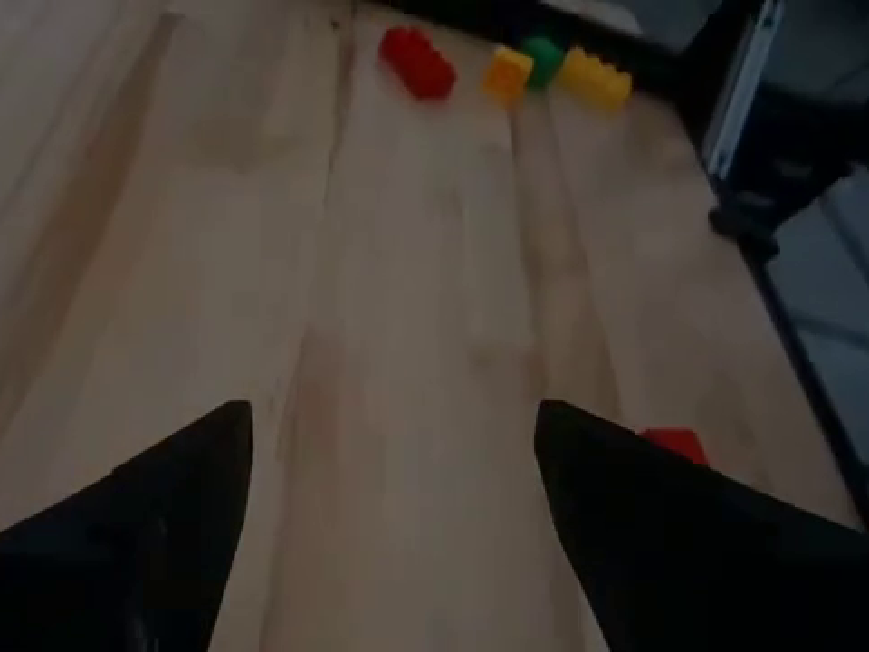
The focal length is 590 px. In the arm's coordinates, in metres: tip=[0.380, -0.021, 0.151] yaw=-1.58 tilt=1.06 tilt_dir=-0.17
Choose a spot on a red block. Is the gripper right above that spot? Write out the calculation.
Red block: at (424, 71)
Going straight down, the gripper lands at: (272, 625)
Offset right in the image ≈ 0.079 m
Offset up in the image ≈ 0.390 m
Image right, in the arm's axes = (cos(yaw), sin(yaw)) = (cos(-1.58), sin(-1.58)) = (-0.009, -1.000)
Image up, in the arm's axes = (-sin(yaw), cos(yaw)) = (1.000, -0.009)
Move = offset right · image right + offset up · image up = 0.079 · (-0.009, -1.000) + 0.390 · (1.000, -0.009) = (0.389, -0.083) m
Goal = tip + move = (0.380, -0.021) + (0.389, -0.083) = (0.769, -0.104) m
Distance to move = √(0.389² + (-0.083)²) = 0.398 m
Lined up (within 0.02 m)? 0.398 ≥ 0.02, so no
